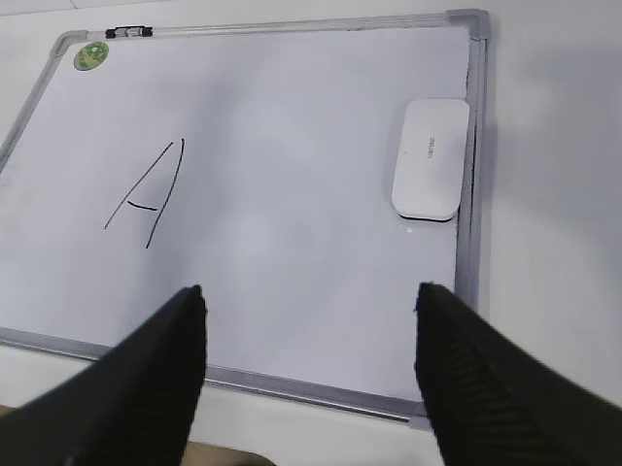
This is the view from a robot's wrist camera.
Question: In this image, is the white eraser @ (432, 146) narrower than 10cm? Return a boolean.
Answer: true

